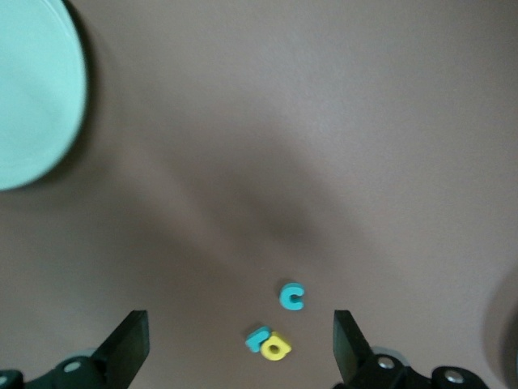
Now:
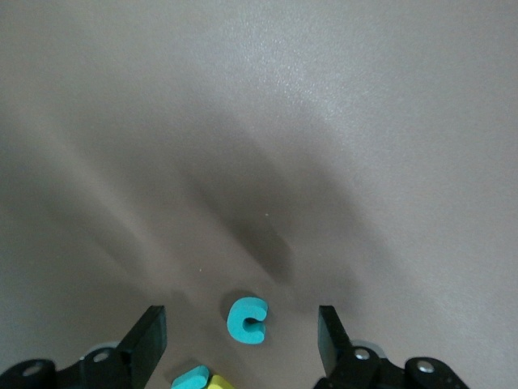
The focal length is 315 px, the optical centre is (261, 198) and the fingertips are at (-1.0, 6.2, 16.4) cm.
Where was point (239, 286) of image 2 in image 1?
[285, 276]
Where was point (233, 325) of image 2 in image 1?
[283, 299]
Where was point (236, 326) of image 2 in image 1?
[285, 300]
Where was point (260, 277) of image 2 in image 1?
[297, 270]
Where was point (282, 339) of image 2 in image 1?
[314, 307]
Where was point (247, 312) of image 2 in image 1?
[291, 291]
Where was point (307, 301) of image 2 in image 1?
[328, 284]
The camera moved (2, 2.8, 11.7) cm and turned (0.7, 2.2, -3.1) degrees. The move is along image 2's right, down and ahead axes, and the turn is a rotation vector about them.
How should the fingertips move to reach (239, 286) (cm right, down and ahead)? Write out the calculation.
Same point in image 1: (285, 276)
Lens distortion: small
With the camera's turn undone = (285, 276) rotated by (-0.7, -2.2, 3.1) degrees = (269, 281)
Shift in x = 269 - 239 = 30 px
Pixels from centre = 269 - 261 = 8 px
Depth = (focal length × move right - pixels from centre × move ahead) / shift = (315 × 2 - 8 × 11.7) / 30 = (630 - 93.6) / 30 = 536.4 / 30 = 17.9 cm
Right of the camera = (x - centre x) × depth / focal length = (239 - 261) × 17.9 / 315 = -1.3 cm
Down from the camera = (y - centre y) × depth / focal length = (286 - 198) × 17.9 / 315 = 5.0 cm
Offset = (right, down, depth) - fingertips = (-1.3, 5.0, 17.9) - (-1.0, 6.2, 16.4) = (-0.3, -1.2, 1.5) cm
Between the fingers? no
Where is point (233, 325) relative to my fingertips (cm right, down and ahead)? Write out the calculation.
Same point in image 1: (283, 299)
Lens distortion: small
With the camera's turn undone = (283, 299) rotated by (-0.7, -2.2, 3.1) degrees = (265, 304)
Shift in x = 265 - 233 = 32 px
Pixels from centre = 265 - 261 = 4 px
Depth = (focal length × move right - pixels from centre × move ahead) / shift = (315 × 2 - 4 × 11.7) / 32 = (630 - 46.8) / 32 = 583.2 / 32 = 18.2 cm
Right of the camera = (x - centre x) × depth / focal length = (233 - 261) × 18.2 / 315 = -1.6 cm
Down from the camera = (y - centre y) × depth / focal length = (325 - 198) × 18.2 / 315 = 7.3 cm
Offset = (right, down, depth) - fingertips = (-1.6, 7.3, 18.2) - (-1.0, 6.2, 16.4) = (-0.6, 1.1, 1.8) cm
Between the fingers? no
